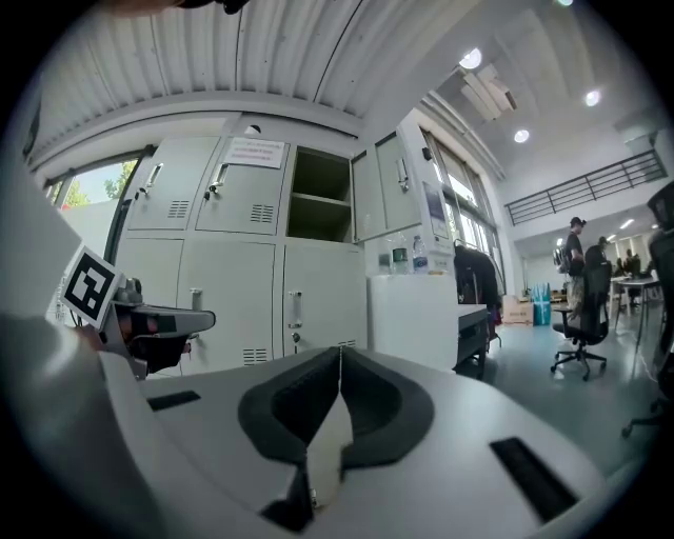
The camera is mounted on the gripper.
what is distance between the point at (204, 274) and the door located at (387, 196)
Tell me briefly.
Around 62.6cm.

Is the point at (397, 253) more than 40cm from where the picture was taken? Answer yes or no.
yes

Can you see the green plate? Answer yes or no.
no

